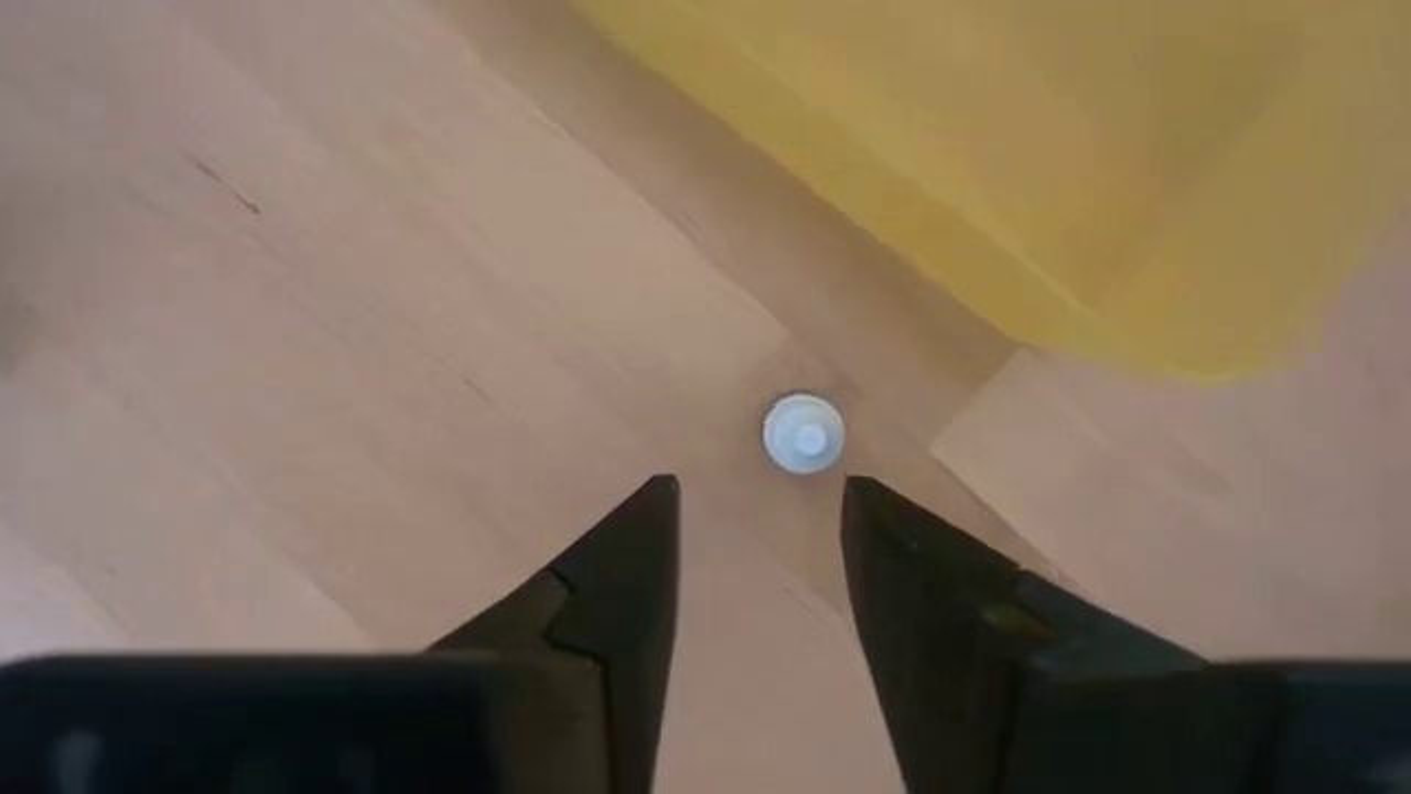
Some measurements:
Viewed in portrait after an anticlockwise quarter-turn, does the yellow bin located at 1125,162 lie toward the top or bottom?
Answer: Top
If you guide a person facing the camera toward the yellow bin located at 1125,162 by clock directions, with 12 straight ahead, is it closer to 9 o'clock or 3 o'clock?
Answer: 9 o'clock
